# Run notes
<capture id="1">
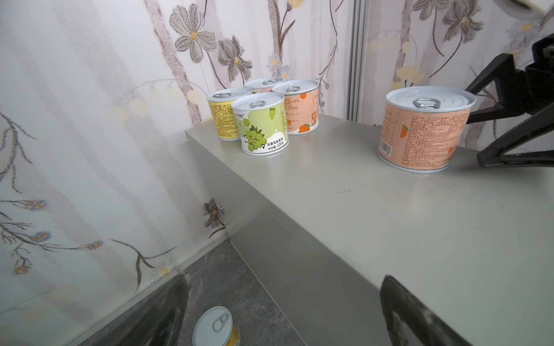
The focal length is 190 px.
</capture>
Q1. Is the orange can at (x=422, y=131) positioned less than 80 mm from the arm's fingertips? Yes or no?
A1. no

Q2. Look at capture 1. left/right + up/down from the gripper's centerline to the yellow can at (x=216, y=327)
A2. left: 127 mm / down: 330 mm

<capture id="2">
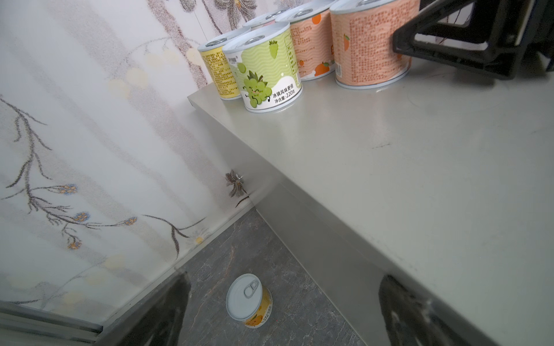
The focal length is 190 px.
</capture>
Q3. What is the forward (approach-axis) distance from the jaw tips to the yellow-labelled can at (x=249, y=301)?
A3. 163 mm

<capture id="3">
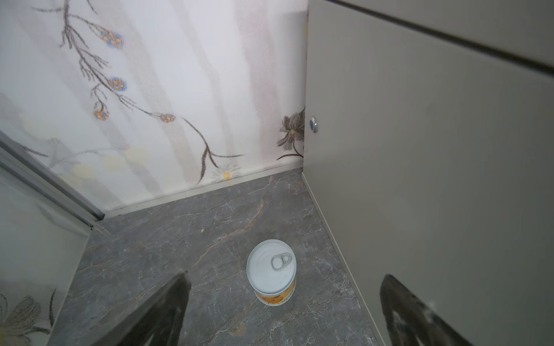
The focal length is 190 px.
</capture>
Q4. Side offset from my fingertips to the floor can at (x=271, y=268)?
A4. left: 15 mm

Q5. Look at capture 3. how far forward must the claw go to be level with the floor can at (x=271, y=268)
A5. 136 mm

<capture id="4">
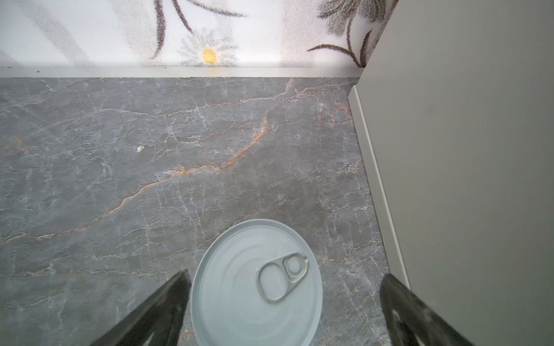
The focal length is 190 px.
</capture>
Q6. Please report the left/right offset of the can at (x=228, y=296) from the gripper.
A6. left: 31 mm

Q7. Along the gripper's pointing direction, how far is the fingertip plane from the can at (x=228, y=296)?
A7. 8 mm

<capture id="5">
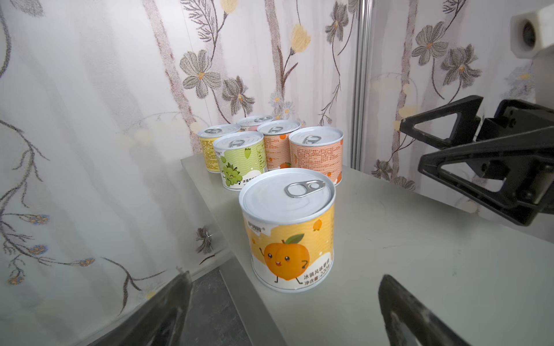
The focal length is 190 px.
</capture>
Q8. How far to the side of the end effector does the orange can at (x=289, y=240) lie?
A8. right: 5 mm

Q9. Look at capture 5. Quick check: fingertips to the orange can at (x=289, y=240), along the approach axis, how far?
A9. 31 mm

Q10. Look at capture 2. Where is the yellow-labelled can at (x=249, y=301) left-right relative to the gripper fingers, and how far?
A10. left: 62 mm

